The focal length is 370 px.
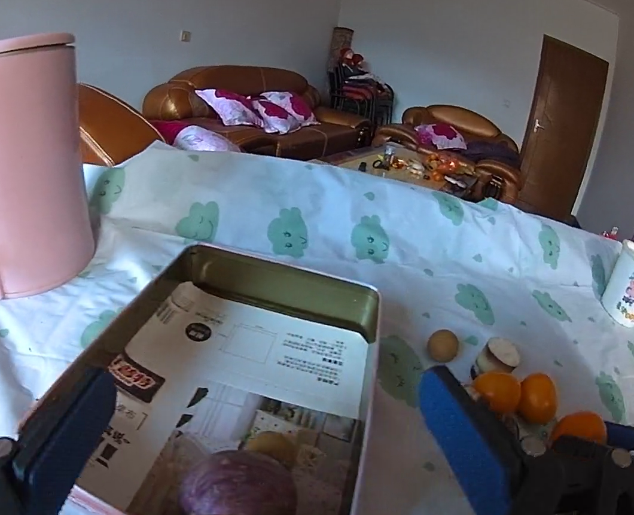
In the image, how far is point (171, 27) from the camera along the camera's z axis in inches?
88.00

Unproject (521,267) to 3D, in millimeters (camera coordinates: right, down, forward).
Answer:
(283, 11, 445)

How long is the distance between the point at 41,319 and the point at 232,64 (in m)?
3.32

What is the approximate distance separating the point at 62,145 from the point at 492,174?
139.33 inches

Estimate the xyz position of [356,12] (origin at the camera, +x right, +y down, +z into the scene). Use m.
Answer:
(0.622, -3.184, 3.988)

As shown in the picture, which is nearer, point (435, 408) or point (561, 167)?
point (435, 408)

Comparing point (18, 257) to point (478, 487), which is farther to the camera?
point (18, 257)

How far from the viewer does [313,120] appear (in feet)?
10.48

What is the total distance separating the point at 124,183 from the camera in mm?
361

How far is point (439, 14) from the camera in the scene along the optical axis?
3.56 meters

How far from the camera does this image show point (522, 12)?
10.165ft

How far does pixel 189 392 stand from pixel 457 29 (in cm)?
473.5

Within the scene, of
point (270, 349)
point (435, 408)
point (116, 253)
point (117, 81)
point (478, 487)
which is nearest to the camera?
point (478, 487)

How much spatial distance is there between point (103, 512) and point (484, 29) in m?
4.83

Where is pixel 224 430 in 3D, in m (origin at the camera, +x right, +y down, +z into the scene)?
(-0.051, 0.100, 0.189)

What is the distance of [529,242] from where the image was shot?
17.75 inches

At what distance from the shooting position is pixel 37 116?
19.9cm

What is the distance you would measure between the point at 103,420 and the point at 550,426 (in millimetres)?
302

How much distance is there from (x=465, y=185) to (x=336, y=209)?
1944 millimetres

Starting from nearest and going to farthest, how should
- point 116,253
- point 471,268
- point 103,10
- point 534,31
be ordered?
point 116,253
point 471,268
point 103,10
point 534,31

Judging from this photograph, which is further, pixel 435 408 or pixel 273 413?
pixel 273 413

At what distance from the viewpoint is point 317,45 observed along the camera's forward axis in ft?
12.88

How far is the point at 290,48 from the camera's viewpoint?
11.605ft
